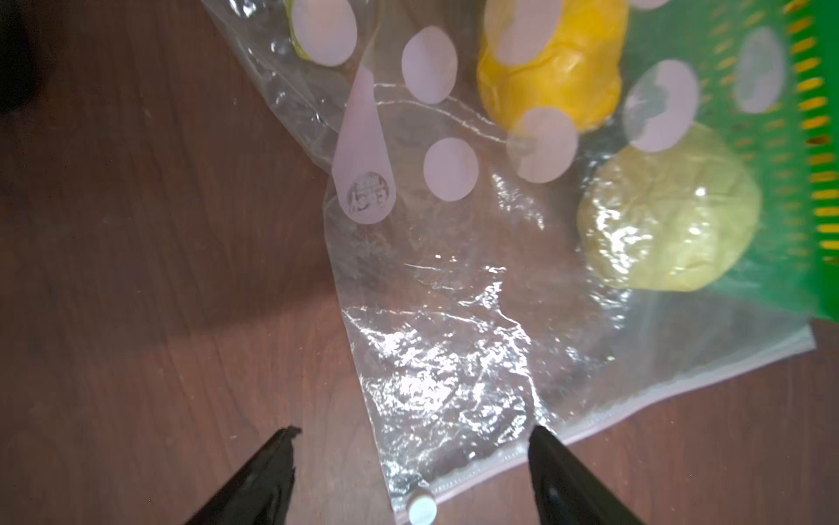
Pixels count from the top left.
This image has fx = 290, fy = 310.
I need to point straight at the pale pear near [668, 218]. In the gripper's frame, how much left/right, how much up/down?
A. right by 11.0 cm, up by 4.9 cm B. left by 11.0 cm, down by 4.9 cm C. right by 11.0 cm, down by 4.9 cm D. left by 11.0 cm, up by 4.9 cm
A
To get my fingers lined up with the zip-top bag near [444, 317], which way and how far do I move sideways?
right by 1.7 cm
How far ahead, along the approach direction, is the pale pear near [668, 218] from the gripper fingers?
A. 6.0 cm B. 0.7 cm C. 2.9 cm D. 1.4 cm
A
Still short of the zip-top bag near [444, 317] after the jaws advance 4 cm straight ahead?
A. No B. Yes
B
